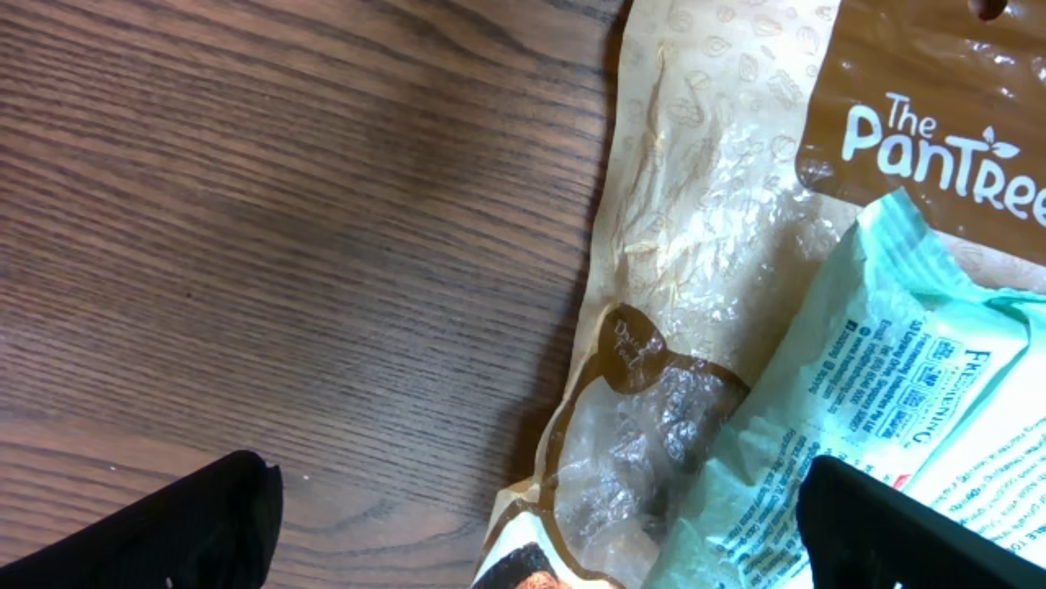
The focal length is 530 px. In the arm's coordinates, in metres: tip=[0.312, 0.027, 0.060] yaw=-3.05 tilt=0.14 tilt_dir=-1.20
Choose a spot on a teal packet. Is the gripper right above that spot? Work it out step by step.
Teal packet: at (909, 352)
Where the gripper would land: (531, 333)
Gap right in the picture ≈ 0.068 m
Gap up in the picture ≈ 0.026 m, after correcting for the viewing angle (in raw pixels, the point is below the landing spot)
Picture right, in the arm's axes = (cos(yaw), sin(yaw)) = (cos(-3.05), sin(-3.05)) = (-0.996, -0.091)
Picture up, in the arm's axes = (-sin(yaw), cos(yaw)) = (0.091, -0.996)
Move = gap right × picture right + gap up × picture up = 0.068 × (-0.996, -0.091) + 0.026 × (0.091, -0.996) = (-0.065, -0.032) m
New position = tip + move = (0.312, 0.027) + (-0.065, -0.032) = (0.247, -0.005) m
Length of the move = √((-0.065)² + (-0.032)²) = 0.072 m
Lined up (within 0.02 m)? 0.072 ≥ 0.02, so no
